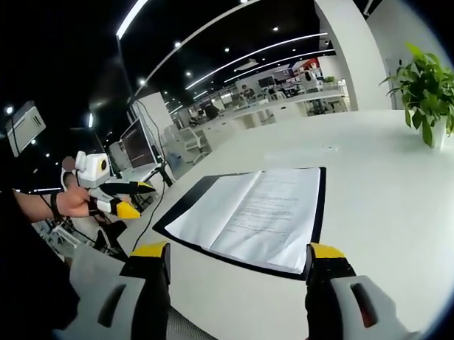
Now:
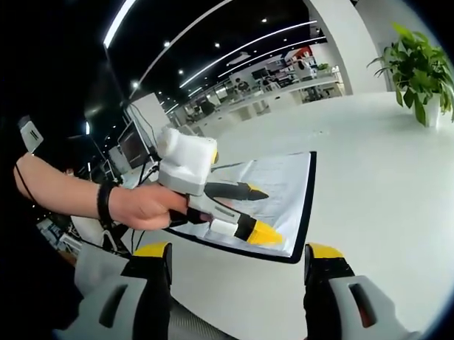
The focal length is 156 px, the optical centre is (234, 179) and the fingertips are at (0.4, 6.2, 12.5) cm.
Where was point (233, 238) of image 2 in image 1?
[242, 252]
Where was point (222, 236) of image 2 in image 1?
[229, 249]
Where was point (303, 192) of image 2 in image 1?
[313, 209]
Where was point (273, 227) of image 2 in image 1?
[285, 244]
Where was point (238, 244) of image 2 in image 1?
[246, 258]
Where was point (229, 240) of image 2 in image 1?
[237, 253]
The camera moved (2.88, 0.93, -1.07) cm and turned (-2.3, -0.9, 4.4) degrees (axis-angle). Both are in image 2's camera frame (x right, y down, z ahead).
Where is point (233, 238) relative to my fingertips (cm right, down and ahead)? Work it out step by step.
In image 1: (242, 252)
Lens distortion: small
Corrected for the turn = (242, 252) rotated by (2.3, 0.9, -4.4) degrees = (250, 244)
Disparity in x = 250 - 233 = 17 px
Pixels from centre = 250 - 234 = 16 px
Depth = (focal length * move right - pixels from centre * move ahead) / disparity = (156 * 2.88 - 16 * (-1.07)) / 17 = (449.28 - (-17.12)) / 17 = 466.4 / 17 = 27.4 cm
Right of the camera ~ -0.2 cm
Down from the camera ~ 11.0 cm
Offset = (right, down, depth) - fingertips = (-0.2, 11.0, 27.4) - (0.4, 6.2, 12.5) = (-0.6, 4.8, 14.9) cm
Between the fingers? no
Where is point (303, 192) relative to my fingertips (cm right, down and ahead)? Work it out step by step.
In image 1: (313, 209)
Lens distortion: too large to triangulate
Depth by eye ~ 28.6 cm
Right of the camera ~ 13.5 cm
Down from the camera ~ 2.7 cm
Offset = (right, down, depth) - fingertips = (13.5, 2.7, 28.6) - (0.4, 6.2, 12.5) = (13.1, -3.5, 16.1) cm
Between the fingers? no
